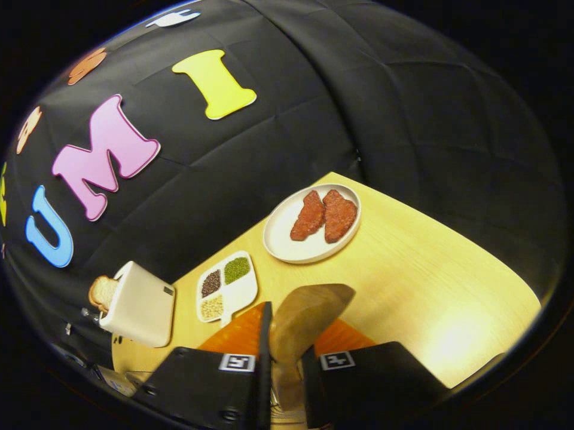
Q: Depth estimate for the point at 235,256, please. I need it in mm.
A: 403
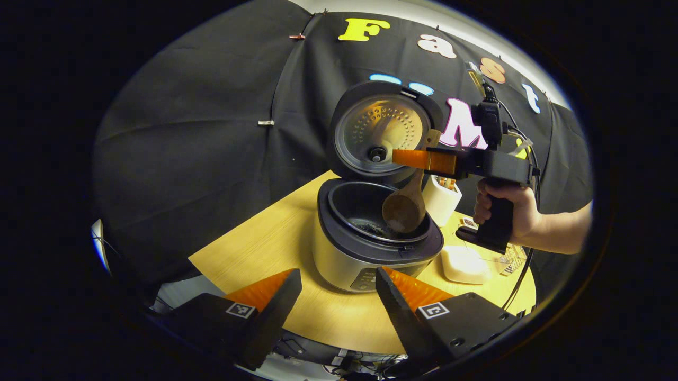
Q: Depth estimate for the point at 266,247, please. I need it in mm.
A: 330
